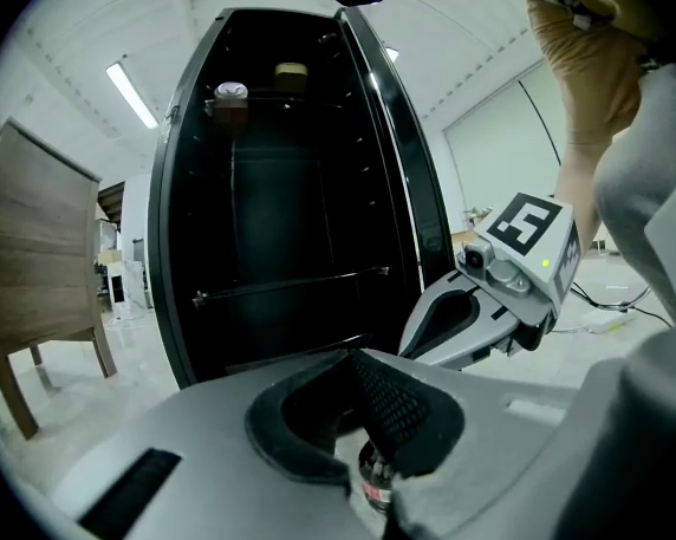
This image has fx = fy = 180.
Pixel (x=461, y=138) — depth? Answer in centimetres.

~259.6 centimetres

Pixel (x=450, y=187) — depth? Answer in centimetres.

~305.3 centimetres

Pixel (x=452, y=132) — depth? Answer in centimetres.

~272.0 centimetres

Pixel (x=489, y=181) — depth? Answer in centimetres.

~243.3 centimetres

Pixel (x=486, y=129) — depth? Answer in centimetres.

~208.8 centimetres

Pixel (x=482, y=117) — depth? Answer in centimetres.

~204.2 centimetres

